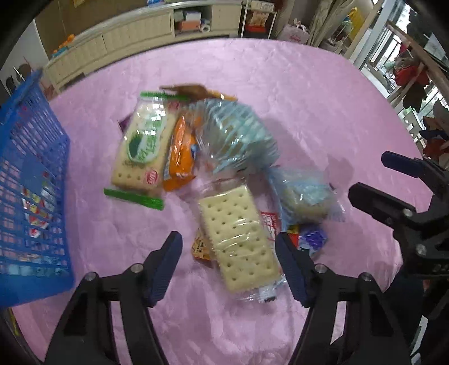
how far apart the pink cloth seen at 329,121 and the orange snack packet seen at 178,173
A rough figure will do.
23 centimetres
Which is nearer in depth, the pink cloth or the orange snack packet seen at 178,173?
The orange snack packet
